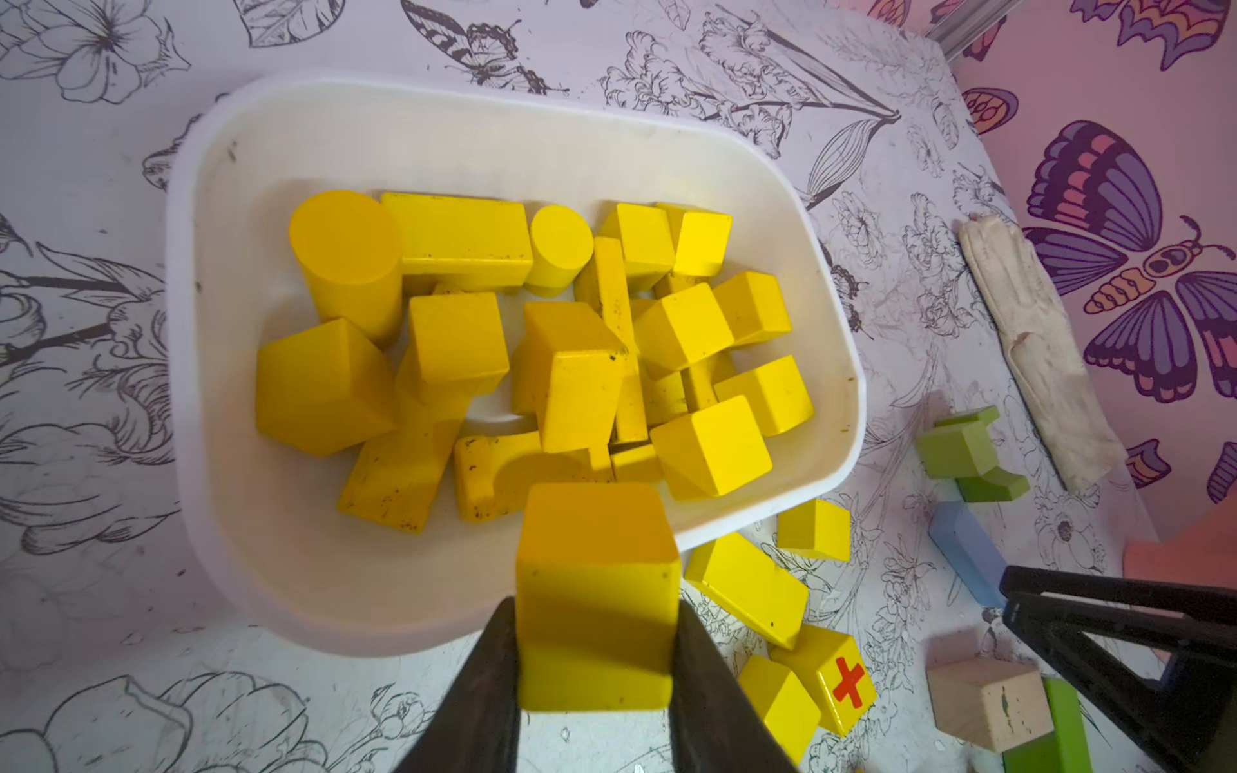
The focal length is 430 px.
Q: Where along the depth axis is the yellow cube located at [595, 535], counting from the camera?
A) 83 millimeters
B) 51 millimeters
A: A)
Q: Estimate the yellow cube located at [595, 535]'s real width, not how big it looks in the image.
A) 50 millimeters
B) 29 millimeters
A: B)
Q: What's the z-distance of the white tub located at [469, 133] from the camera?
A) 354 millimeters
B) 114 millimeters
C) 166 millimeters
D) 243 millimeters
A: C)
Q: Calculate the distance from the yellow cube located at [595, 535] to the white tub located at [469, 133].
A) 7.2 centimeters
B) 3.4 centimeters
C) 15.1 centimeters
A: C)
